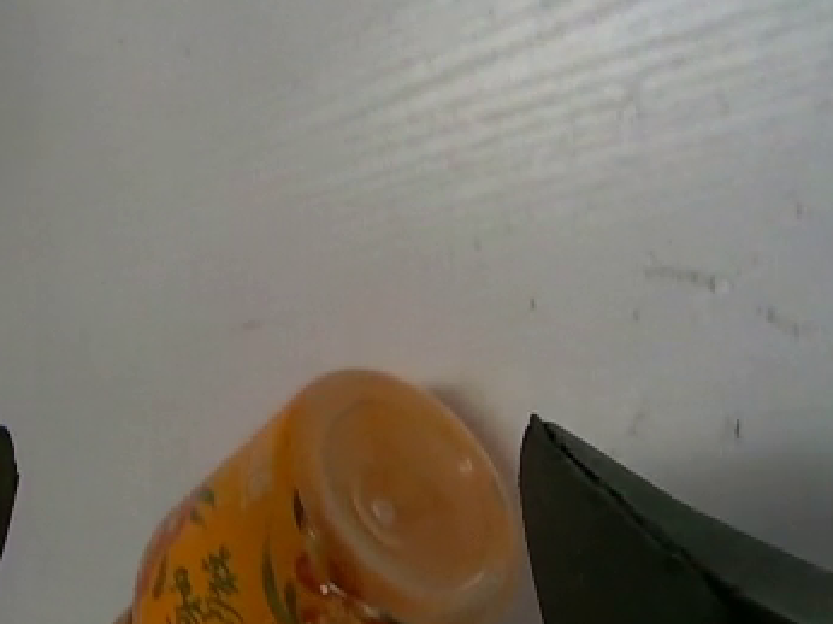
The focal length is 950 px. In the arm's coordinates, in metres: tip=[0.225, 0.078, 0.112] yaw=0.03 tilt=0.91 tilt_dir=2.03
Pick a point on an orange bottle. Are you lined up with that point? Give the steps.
Orange bottle: at (345, 550)
Spot straight below the gripper: (474, 372)
Offset right in the picture ≈ -0.002 m
Offset up in the picture ≈ -0.027 m
Picture right, in the arm's axes = (cos(yaw), sin(yaw)) = (cos(0.03), sin(0.03)) = (1.000, 0.030)
Picture up, in the arm's axes = (-sin(yaw), cos(yaw)) = (-0.030, 1.000)
Move = offset right × picture right + offset up × picture up = -0.002 × (1.000, 0.030) + (-0.027) × (-0.030, 1.000) = (-0.001, -0.027) m
New position = tip + move = (0.225, 0.078) + (-0.001, -0.027) = (0.224, 0.051) m
Length of the move = √((-0.001)² + (-0.027)²) = 0.027 m
Lined up (within 0.02 m)? 0.027 ≥ 0.02, so no
